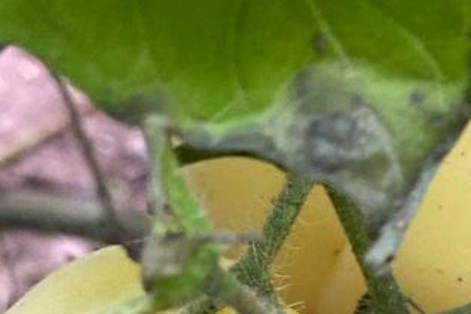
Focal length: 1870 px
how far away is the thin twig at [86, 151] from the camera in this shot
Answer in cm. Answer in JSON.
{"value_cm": 34.9}
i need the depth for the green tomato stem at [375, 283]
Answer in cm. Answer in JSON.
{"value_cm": 24.5}
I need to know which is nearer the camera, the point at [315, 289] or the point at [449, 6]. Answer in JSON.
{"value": "point at [449, 6]"}
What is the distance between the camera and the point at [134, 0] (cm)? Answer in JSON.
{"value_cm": 20.6}
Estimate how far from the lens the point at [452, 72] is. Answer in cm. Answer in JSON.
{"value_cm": 20.9}
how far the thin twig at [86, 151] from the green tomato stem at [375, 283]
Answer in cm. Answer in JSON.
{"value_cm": 12.1}
